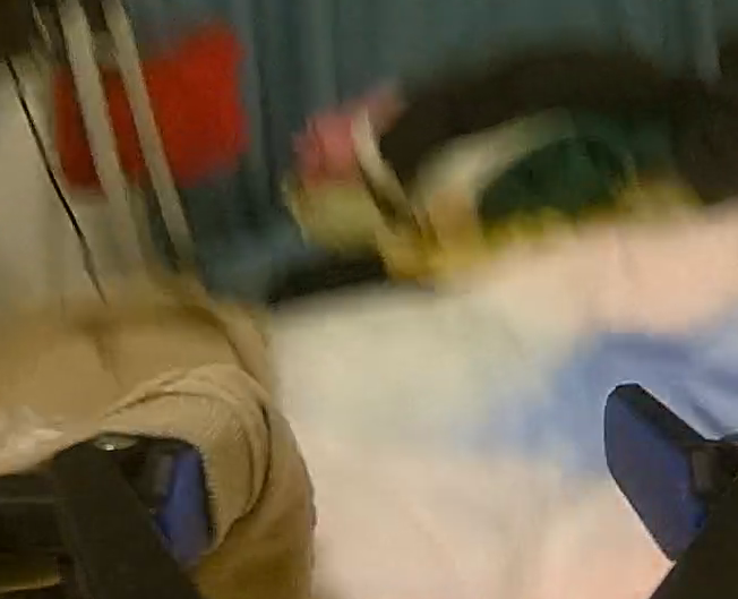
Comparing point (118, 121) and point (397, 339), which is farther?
point (118, 121)

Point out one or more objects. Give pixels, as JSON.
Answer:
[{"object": "sweatshirt", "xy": [191, 395]}]

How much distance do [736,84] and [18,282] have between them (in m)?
1.392

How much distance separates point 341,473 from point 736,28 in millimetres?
1436

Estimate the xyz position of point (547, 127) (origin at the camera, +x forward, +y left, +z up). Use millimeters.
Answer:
(1121, -244, 235)

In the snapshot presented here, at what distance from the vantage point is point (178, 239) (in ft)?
4.073

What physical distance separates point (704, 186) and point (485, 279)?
650 millimetres

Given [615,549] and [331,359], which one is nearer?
[615,549]

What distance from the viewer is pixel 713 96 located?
1.149m

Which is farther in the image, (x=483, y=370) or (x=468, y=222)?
(x=468, y=222)

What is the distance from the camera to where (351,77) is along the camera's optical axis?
150.2cm

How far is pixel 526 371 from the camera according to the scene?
47.2 centimetres

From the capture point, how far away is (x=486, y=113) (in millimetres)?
1144

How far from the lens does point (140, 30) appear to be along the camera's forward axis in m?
1.312

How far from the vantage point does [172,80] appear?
3.784 feet

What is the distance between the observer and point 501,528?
0.361 metres

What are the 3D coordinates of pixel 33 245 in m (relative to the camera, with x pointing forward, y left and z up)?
(1.604, 0.678, 0.097)

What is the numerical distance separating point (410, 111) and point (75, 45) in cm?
47.3
